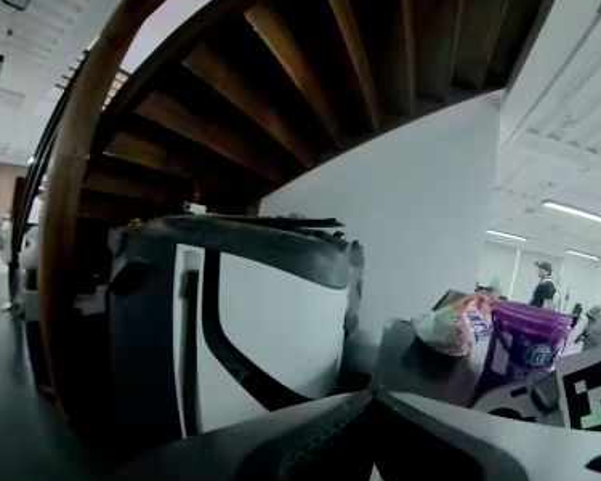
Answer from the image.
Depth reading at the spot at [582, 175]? Approx. 1.6 m.
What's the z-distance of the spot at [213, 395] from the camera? Approx. 0.5 m.
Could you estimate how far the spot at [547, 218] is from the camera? Approx. 2.8 m.
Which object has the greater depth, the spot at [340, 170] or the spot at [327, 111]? The spot at [340, 170].
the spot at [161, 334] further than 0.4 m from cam Yes.
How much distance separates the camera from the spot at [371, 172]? Approx. 1.7 m.
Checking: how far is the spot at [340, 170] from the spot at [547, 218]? Approx. 3.9 m.
